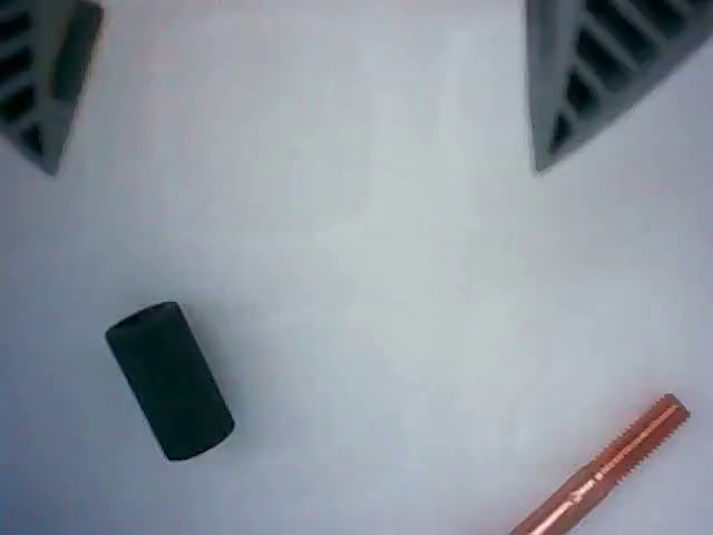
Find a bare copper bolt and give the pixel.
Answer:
(608, 474)

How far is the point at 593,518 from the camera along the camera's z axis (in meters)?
0.222

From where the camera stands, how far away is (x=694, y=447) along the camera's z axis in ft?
0.738

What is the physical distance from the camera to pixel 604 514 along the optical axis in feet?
0.726

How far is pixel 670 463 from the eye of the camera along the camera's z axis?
0.735 feet

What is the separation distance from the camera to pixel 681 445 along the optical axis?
0.740 ft

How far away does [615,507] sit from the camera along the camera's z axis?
22.0 centimetres
